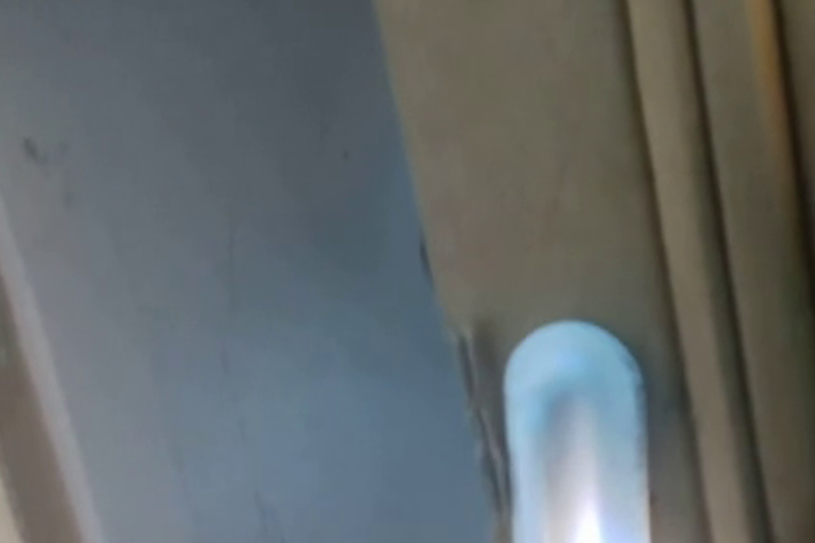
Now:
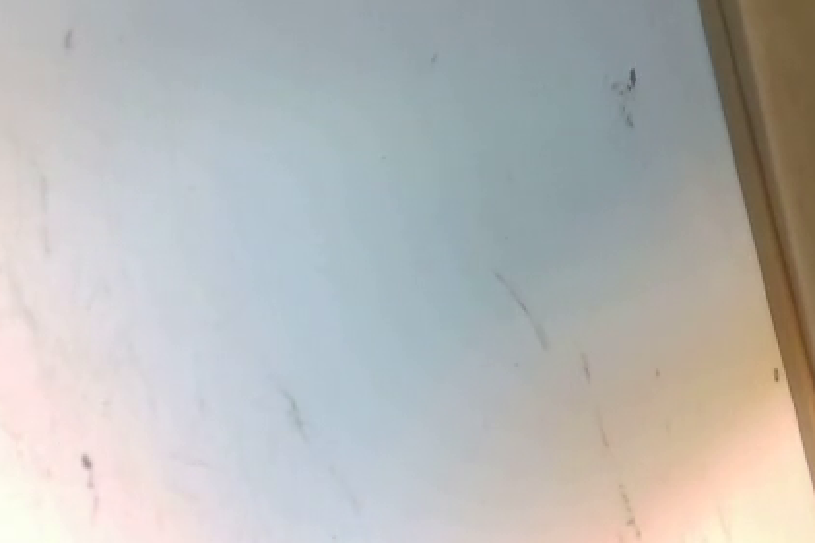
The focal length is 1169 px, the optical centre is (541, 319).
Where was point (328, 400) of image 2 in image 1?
out of view
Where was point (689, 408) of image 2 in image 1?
out of view
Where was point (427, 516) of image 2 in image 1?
out of view
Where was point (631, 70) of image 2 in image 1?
out of view
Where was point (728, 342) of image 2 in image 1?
out of view
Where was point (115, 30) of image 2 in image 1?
out of view
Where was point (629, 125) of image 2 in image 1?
out of view
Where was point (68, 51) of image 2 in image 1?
out of view
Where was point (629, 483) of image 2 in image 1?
out of view
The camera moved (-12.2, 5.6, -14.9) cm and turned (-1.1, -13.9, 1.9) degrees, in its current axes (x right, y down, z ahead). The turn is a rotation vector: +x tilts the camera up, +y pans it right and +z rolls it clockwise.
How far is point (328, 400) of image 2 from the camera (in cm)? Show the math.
Match in image 1: out of view, so can't triangulate
Depth ≈ 22.5 cm
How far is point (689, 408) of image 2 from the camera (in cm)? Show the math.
Match in image 1: out of view, so can't triangulate
Depth ≈ 31.6 cm
